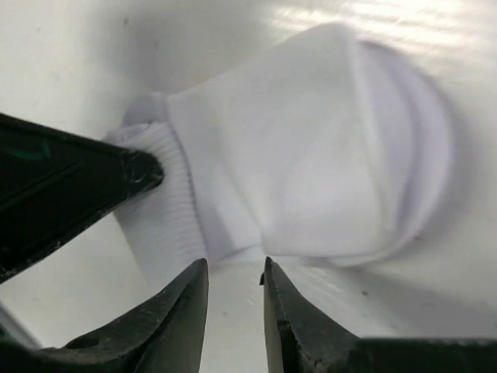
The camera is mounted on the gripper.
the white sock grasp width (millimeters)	87
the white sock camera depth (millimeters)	161
